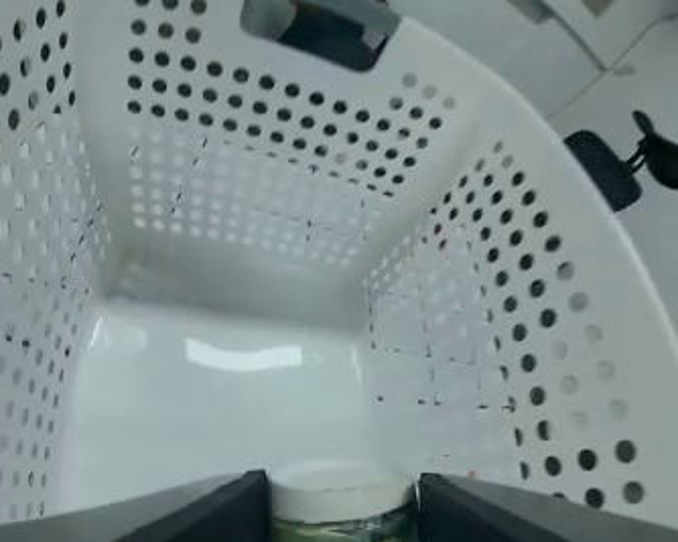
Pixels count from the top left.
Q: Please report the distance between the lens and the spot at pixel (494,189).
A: About 0.180 meters
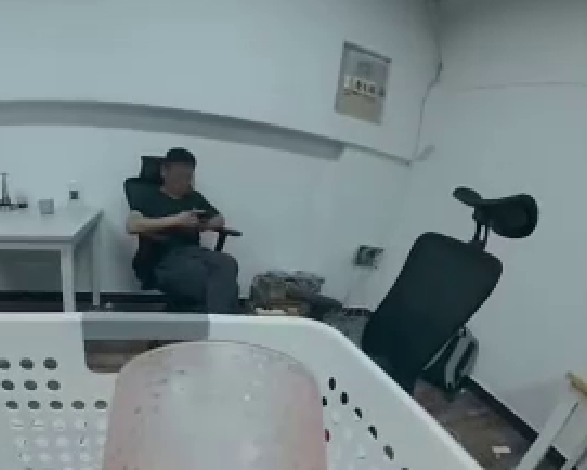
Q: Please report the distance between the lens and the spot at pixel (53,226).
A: About 1.406 meters
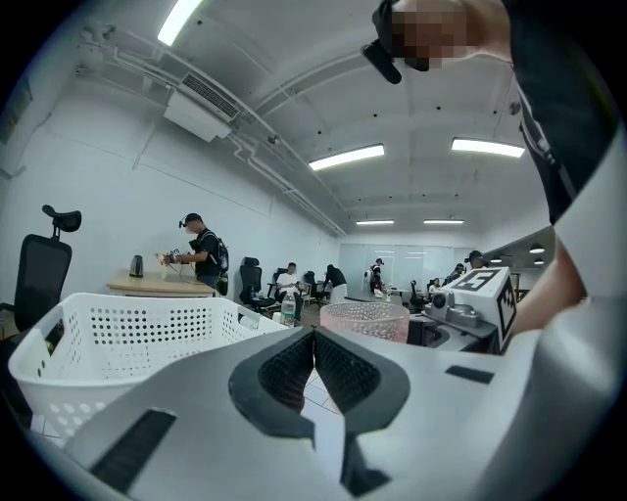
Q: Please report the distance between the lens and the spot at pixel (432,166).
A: About 2.624 meters
